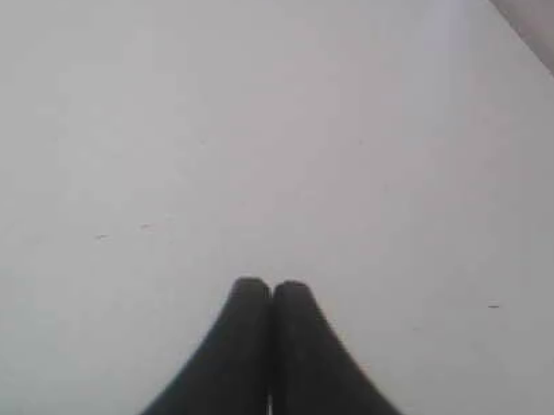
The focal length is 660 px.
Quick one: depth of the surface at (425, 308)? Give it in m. 0.340 m
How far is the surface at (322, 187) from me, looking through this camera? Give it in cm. 41.3 cm
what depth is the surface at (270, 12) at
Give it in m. 0.608 m
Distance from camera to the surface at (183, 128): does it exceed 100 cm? no
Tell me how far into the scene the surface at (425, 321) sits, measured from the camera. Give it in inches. 13.2 in
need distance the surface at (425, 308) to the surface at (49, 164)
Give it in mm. 252 mm
